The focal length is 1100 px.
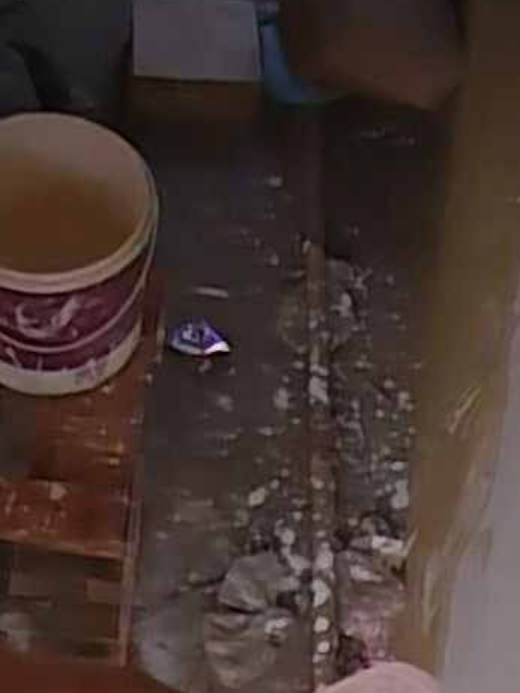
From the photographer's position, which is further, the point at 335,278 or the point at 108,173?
the point at 335,278

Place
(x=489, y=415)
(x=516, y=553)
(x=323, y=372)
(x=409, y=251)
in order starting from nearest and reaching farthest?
(x=516, y=553) < (x=489, y=415) < (x=323, y=372) < (x=409, y=251)

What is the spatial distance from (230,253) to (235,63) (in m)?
0.369

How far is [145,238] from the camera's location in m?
0.931

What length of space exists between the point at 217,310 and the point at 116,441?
2.650 feet

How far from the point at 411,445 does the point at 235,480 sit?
278mm

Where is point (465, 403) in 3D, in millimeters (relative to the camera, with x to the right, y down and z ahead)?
(257, 72, 1398)

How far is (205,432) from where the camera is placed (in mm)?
1682

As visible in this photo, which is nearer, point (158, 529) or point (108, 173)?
point (108, 173)

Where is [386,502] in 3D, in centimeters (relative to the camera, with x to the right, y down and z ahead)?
(19.1, 23.6, 166.6)

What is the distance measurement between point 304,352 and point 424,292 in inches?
10.12

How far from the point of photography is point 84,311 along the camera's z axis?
926 millimetres

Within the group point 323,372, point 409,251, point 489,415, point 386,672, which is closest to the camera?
point 386,672

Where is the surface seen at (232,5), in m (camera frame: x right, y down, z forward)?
(-0.052, -0.623, 2.026)

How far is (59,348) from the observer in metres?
0.953

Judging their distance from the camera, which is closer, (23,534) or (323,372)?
(23,534)

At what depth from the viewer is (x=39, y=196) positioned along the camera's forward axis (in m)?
0.960

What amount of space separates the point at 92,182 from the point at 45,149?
0.050m

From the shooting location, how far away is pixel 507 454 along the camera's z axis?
1.136m

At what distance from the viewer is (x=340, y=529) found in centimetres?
159.9

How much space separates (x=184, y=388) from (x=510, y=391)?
25.03 inches

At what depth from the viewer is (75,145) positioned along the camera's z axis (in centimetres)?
94.7

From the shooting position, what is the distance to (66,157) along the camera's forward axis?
952 millimetres
